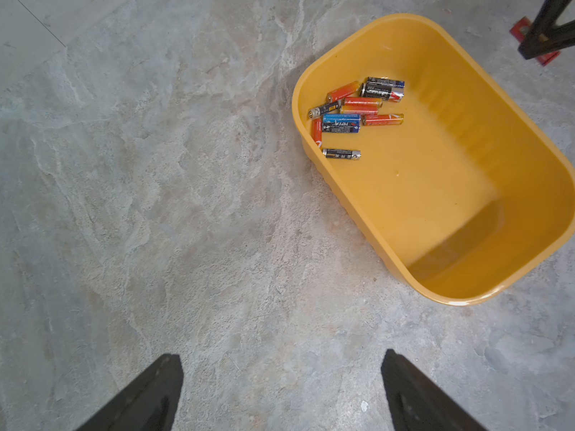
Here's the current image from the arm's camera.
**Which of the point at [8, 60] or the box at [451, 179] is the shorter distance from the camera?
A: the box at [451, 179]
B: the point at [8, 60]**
A

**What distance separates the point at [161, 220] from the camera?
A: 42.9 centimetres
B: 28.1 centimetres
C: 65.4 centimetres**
B

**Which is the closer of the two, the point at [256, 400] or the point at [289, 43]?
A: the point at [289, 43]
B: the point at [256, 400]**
B

